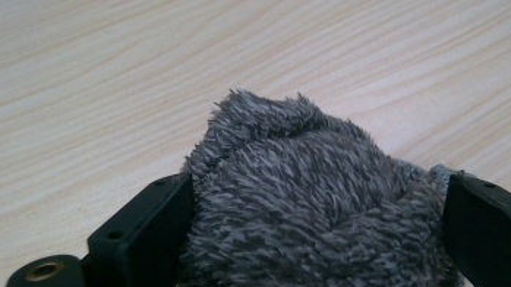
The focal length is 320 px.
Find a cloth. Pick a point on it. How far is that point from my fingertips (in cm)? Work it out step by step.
Where the fingertips would meet: pixel (320, 197), depth: about 11.4 cm
Cloth: pixel (319, 270), depth: about 7.7 cm
Forward = object depth - fingertip depth = 7.7 - 11.4 = -3.7 cm
Right of the fingertips: about -0.3 cm
Down from the fingertips: about 1.5 cm
Total distance = sqrt(forward^2 + right^2 + down^2) = sqrt((-3.7)^2 + (-0.3)^2 + 1.5^2) = 4.0 cm
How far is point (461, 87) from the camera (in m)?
0.17
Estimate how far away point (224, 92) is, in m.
0.18
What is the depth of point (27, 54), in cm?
21.0
